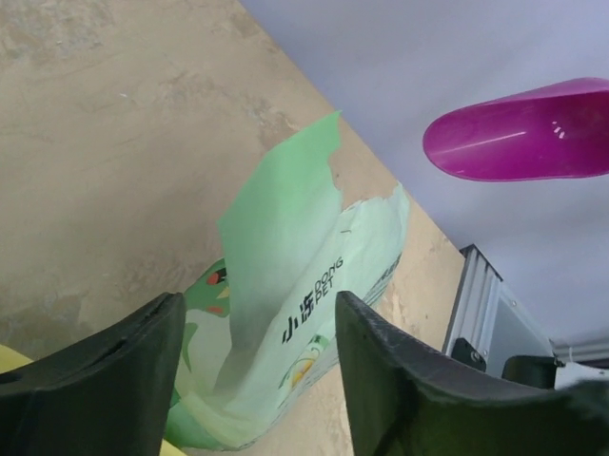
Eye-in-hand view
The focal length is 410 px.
**Camera-to-purple scoop at pixel <575, 128> range? Reply in plain English.**
Seen from the camera, the purple scoop at pixel <575, 128> lies at a depth of 24 cm.

**Does aligning the hand with the purple scoop at pixel <575, 128> involve moving right?**
Yep.

